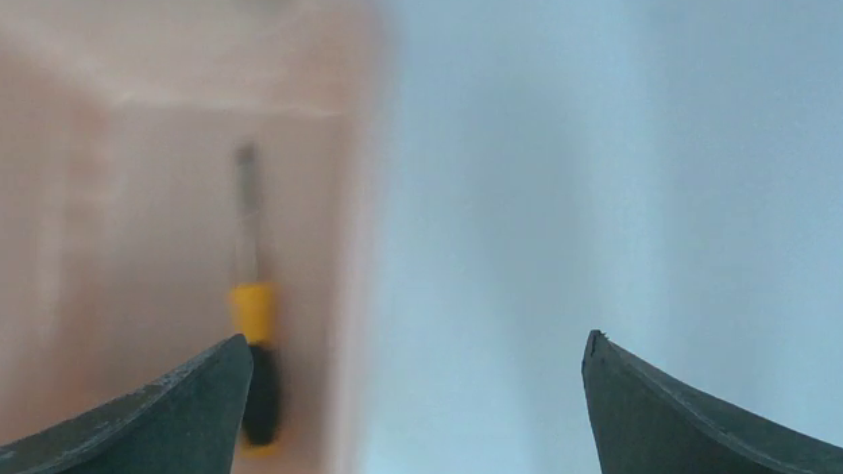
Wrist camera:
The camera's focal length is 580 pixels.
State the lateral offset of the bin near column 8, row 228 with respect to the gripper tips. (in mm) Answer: left by 218
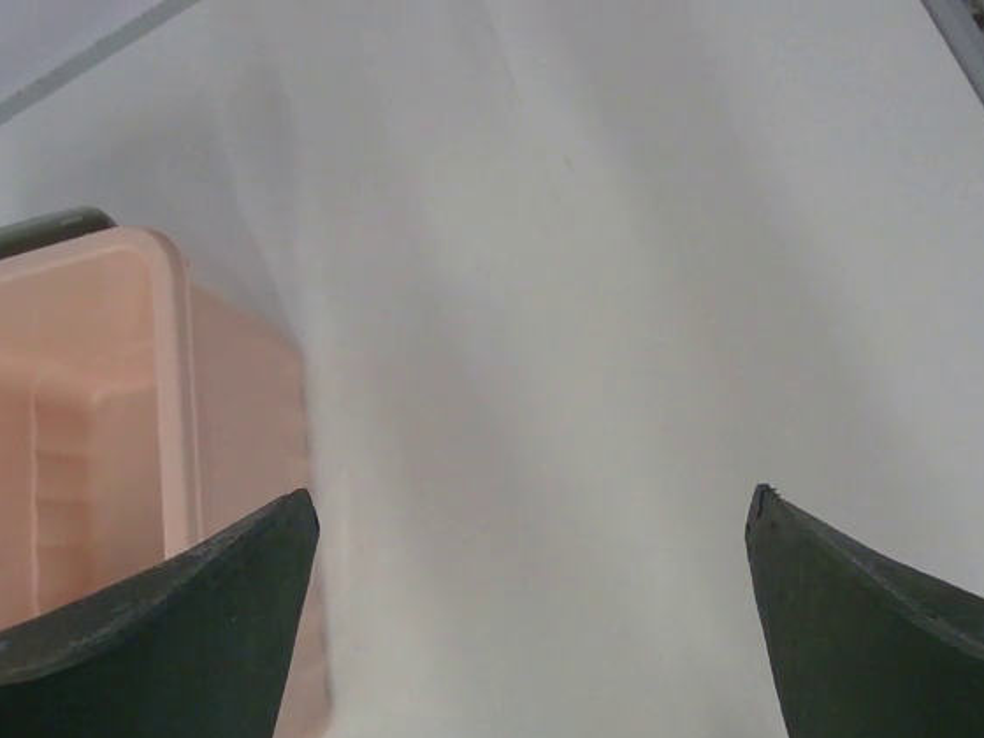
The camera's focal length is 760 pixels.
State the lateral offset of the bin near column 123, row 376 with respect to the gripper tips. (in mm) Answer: left by 272
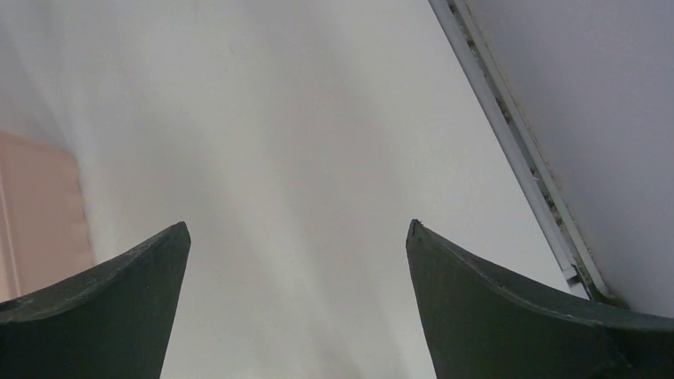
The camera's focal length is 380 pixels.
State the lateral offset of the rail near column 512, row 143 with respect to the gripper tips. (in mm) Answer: right by 229
